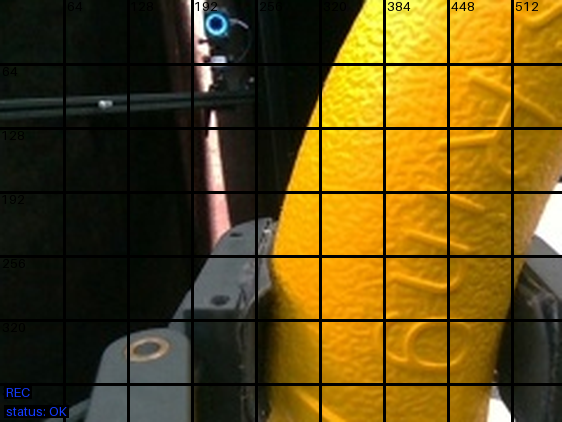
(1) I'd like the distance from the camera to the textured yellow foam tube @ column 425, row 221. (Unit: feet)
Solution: 0.2 feet
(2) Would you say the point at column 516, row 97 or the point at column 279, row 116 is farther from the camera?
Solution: the point at column 279, row 116
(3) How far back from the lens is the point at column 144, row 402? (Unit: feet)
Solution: 0.2 feet
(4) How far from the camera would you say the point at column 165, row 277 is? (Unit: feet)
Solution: 4.8 feet
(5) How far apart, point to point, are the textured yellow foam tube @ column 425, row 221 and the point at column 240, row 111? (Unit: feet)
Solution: 5.0 feet
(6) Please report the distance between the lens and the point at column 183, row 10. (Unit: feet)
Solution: 4.7 feet
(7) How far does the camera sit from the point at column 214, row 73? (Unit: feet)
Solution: 4.8 feet
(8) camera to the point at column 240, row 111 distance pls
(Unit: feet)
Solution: 5.1 feet
